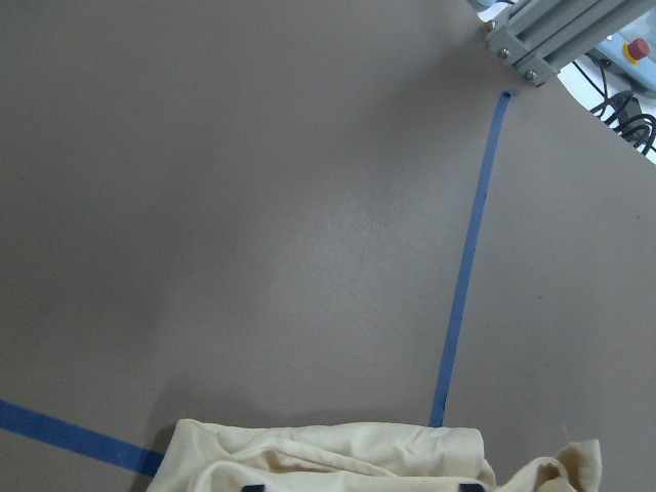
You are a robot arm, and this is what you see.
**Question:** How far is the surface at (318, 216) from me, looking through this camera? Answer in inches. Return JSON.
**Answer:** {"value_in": 11.5}

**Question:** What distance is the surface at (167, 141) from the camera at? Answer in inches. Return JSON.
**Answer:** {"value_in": 10.3}

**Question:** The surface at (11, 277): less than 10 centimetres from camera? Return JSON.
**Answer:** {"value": false}

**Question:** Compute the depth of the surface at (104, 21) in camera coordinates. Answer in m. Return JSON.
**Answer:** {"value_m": 0.262}

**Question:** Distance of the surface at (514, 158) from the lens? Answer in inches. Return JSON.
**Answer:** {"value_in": 15.4}

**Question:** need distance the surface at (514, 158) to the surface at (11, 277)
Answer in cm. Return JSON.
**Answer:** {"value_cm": 35.5}

